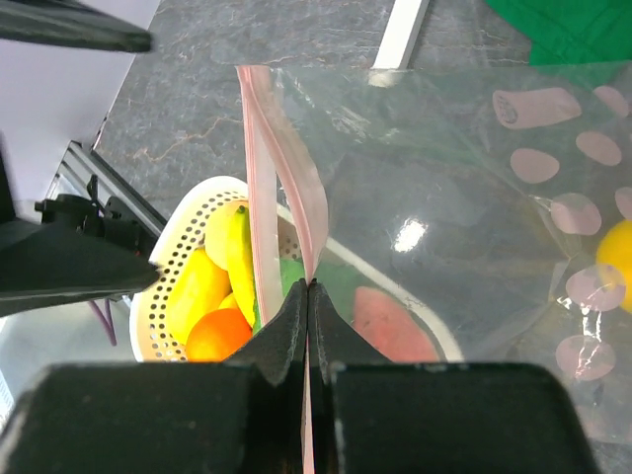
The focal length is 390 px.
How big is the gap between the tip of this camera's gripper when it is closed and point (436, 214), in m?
0.252

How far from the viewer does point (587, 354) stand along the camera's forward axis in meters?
0.305

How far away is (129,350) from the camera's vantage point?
582 mm

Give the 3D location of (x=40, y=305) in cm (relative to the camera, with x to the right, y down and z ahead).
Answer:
(-9.5, 2.4, 13.3)

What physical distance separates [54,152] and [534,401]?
912 mm

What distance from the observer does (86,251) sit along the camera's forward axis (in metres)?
0.153

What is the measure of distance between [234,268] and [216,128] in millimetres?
284

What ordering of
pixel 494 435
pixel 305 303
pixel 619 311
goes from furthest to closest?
pixel 619 311 → pixel 305 303 → pixel 494 435

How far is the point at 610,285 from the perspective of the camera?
0.984 ft

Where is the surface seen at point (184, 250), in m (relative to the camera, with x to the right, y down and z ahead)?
(-0.155, 0.015, 0.458)

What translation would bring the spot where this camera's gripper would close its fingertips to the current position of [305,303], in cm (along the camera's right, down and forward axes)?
(-0.1, 0.0, -2.8)

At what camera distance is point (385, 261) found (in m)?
0.371

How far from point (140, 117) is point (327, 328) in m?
0.669

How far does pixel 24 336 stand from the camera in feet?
2.451

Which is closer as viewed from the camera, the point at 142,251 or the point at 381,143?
the point at 381,143

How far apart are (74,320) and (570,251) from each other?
73.5 centimetres

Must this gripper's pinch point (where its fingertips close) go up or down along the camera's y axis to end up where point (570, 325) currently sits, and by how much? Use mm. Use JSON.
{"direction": "down", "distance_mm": 51}

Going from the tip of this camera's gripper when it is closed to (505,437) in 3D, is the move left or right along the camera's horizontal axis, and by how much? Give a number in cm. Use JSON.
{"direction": "right", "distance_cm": 1.7}

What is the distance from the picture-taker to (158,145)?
0.615 meters

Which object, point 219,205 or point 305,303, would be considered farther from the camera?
point 219,205

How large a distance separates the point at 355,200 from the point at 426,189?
69 millimetres

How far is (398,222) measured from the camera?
37.8cm

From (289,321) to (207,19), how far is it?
0.632 metres

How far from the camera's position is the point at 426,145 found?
0.379 metres

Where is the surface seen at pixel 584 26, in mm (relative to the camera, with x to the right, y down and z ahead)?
(222, -175, 315)

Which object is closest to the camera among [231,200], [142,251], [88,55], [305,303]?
[305,303]

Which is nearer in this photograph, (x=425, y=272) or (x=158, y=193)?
(x=425, y=272)
